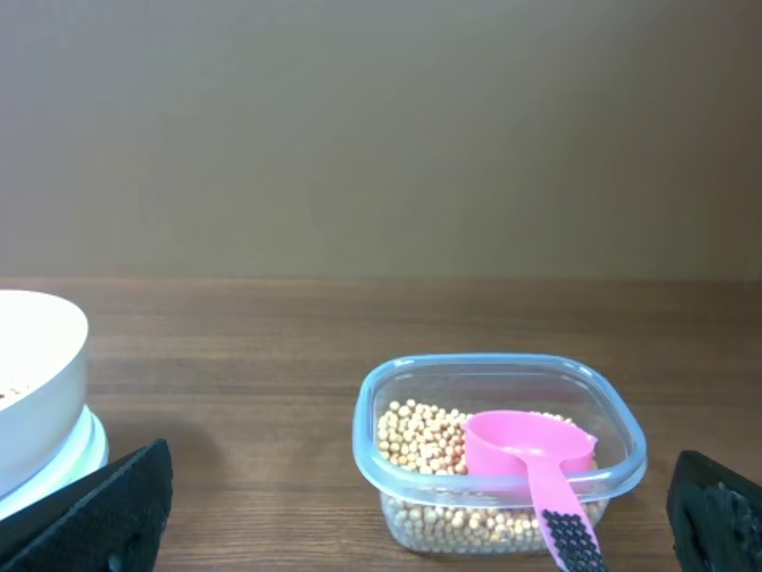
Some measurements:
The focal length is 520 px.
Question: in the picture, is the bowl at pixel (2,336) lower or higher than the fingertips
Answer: higher

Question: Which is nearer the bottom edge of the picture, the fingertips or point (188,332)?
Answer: the fingertips

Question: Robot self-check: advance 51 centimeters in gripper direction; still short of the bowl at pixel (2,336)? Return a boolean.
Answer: false

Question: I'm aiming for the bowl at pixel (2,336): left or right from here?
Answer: left

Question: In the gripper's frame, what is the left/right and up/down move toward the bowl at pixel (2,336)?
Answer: 28.0 centimeters to the left and 10.0 centimeters down

